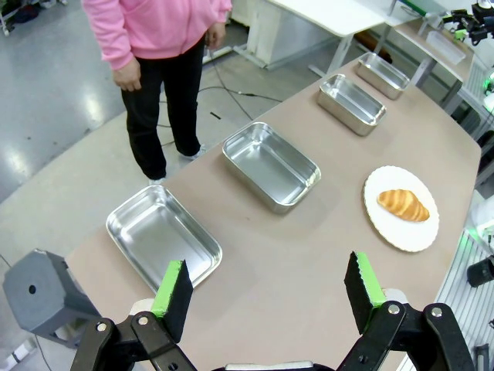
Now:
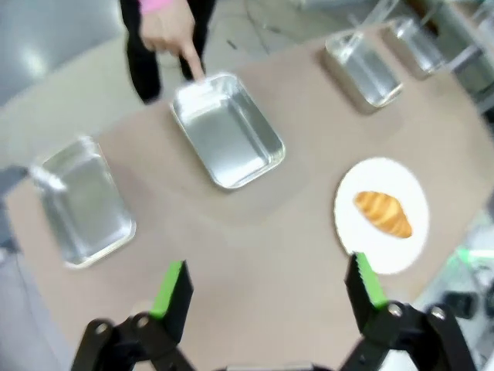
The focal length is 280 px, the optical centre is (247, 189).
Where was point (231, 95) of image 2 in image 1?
[262, 140]
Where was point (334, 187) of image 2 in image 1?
[360, 194]
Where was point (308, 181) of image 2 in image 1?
[339, 194]
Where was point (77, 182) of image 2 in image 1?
[148, 228]
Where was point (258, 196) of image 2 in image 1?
[307, 213]
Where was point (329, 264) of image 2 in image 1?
[376, 254]
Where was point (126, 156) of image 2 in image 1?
[189, 201]
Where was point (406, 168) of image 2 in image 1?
[406, 169]
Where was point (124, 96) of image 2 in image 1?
[126, 176]
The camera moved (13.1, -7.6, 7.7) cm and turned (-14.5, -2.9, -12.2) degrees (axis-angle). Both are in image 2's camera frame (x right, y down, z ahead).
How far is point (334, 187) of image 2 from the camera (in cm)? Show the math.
Same point in image 1: (360, 194)
Lens distortion: too large to triangulate
Estimated depth ≈ 49.7 cm
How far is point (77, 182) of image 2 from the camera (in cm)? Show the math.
Same point in image 1: (148, 228)
Lens distortion: too large to triangulate
Estimated depth ≈ 41.4 cm
